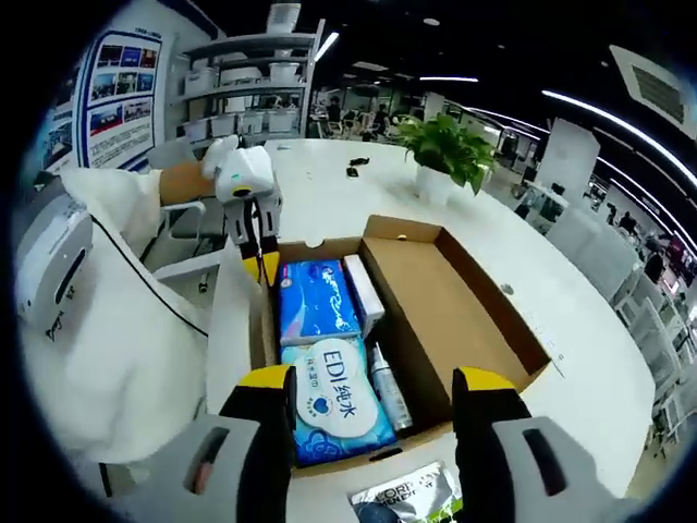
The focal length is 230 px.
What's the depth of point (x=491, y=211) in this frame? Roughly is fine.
91 centimeters
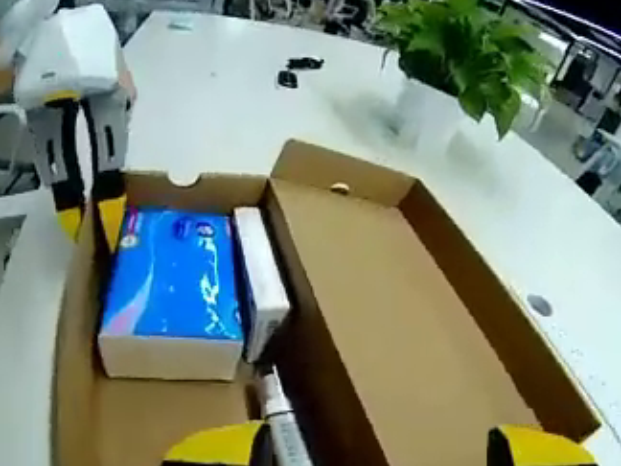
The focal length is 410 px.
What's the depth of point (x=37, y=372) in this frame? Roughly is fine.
25 centimeters
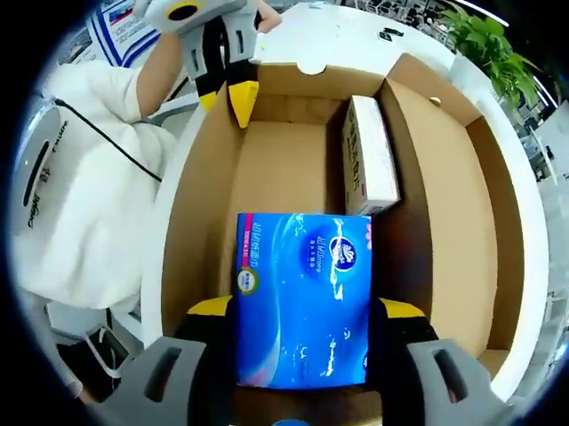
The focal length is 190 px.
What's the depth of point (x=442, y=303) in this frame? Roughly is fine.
8 centimeters
